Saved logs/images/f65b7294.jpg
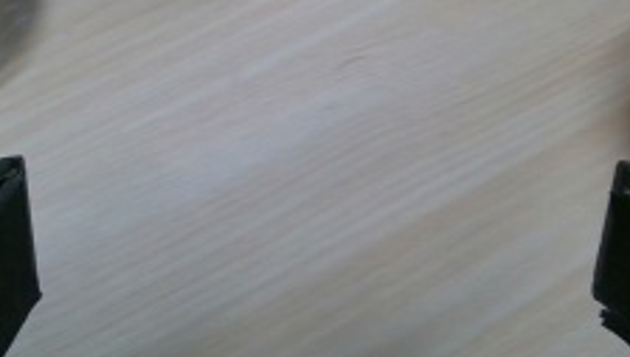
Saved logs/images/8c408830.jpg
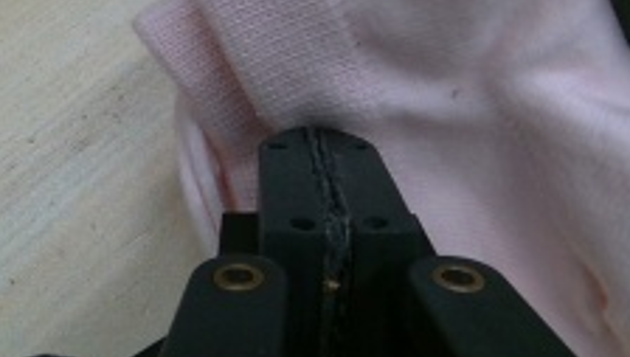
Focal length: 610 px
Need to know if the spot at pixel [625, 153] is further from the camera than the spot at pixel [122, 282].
no
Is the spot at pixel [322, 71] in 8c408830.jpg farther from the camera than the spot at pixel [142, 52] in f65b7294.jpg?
no
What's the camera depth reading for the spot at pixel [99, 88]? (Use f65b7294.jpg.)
14.9 centimeters
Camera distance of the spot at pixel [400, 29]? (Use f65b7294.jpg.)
17.2 centimeters
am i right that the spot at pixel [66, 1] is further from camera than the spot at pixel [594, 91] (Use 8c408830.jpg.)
yes
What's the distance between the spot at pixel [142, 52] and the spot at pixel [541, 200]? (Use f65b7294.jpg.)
10.7 centimeters
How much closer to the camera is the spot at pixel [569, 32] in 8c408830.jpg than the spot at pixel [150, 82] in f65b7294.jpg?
5.8 centimeters
